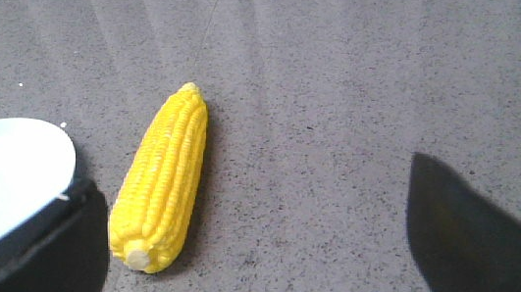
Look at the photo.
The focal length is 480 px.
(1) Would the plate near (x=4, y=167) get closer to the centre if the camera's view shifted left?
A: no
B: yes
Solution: B
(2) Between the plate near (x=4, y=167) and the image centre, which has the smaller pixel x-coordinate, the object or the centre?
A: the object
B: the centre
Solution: A
